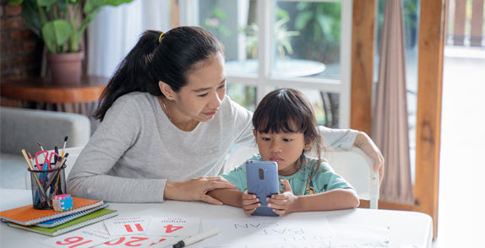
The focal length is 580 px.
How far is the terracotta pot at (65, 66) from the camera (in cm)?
309.8
